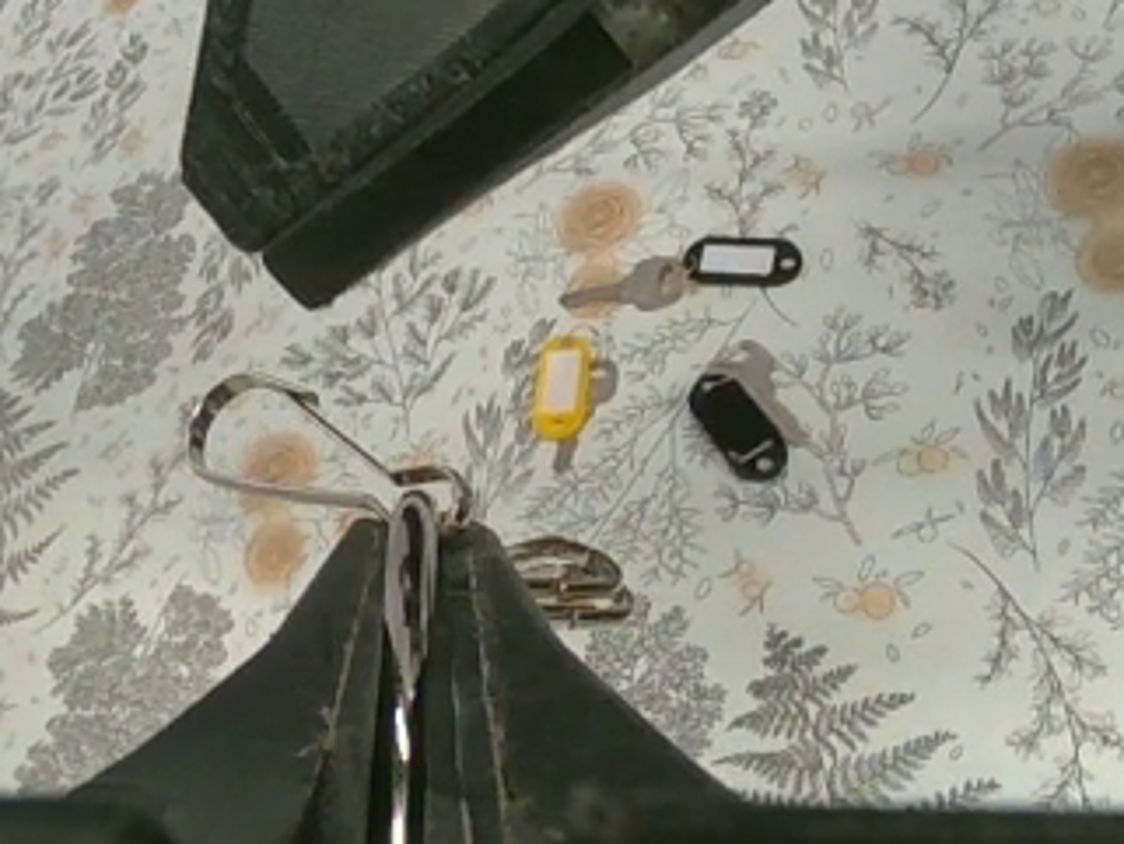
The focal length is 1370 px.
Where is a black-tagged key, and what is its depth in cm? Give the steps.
Position in the image: (723, 260)
Edges: (684, 260), (803, 260)
Span in pixels = 803 - 684 = 119 px
Physical span ~ 4.8 cm
Depth = focal length * physical span / span in pixels = 1370 * 4.8 / 119 = 55.3 cm
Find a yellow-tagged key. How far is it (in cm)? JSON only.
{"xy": [565, 358], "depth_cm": 56.6}
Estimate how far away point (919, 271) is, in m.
0.532
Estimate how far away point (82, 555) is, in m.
0.617
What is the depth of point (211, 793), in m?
0.076
